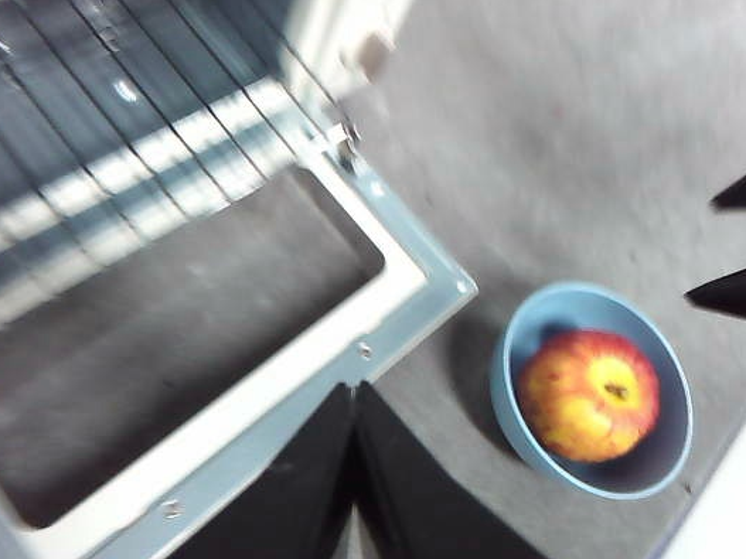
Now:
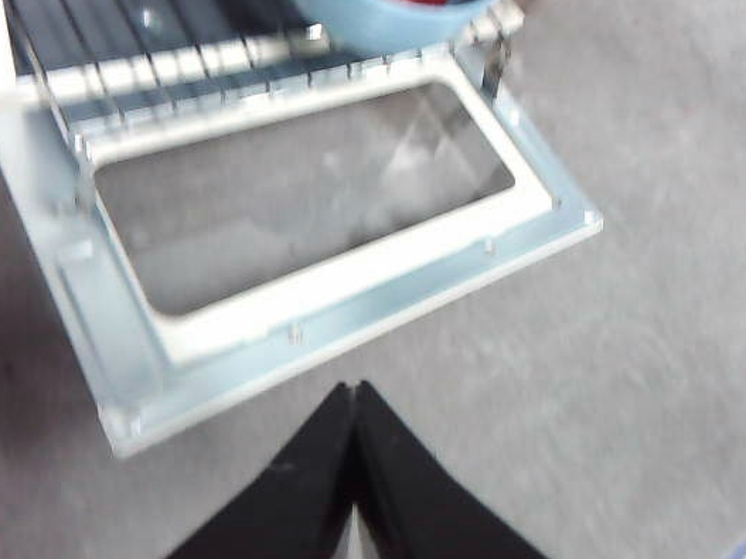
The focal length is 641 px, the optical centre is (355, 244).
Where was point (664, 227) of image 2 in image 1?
[546, 251]
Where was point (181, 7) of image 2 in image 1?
[7, 143]
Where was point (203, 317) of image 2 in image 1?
[73, 516]
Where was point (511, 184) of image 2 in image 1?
[382, 265]
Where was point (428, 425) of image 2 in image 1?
hidden
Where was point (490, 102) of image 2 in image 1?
[350, 179]
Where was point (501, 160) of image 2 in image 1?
[370, 240]
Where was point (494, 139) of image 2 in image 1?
[359, 218]
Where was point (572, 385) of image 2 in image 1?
[470, 448]
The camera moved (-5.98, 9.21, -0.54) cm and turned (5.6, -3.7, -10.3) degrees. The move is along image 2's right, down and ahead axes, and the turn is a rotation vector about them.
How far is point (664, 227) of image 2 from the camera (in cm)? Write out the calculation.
Match in image 1: (546, 251)
Lens distortion: small
With the camera's turn undone = (546, 251) rotated by (-5.6, 3.7, 10.3) degrees = (583, 353)
Parallax in y = 353 - 227 = 126 px
Pixels from centre = 353 - 244 = 109 px
Depth = (focal length × move down - pixels from centre × move ahead) / parallax = (641 × 9.21 - 109 × (-0.54)) / 126 = (5903.61 - (-58.86)) / 126 = 5962.47 / 126 = 47.3 cm
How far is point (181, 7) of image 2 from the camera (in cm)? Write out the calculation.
Match in image 1: (7, 143)
Lens distortion: small
With the camera's turn undone = (7, 143) rotated by (-5.6, 3.7, 10.3) degrees = (80, 154)
Parallax in y = 154 - 7 = 147 px
Pixels from centre = 154 - 244 = -90 px
Depth = (focal length × move down - pixels from centre × move ahead) / parallax = (641 × 9.21 - (-90) × (-0.54)) / 147 = (5903.61 - 48.6) / 147 = 5855.01 / 147 = 39.8 cm
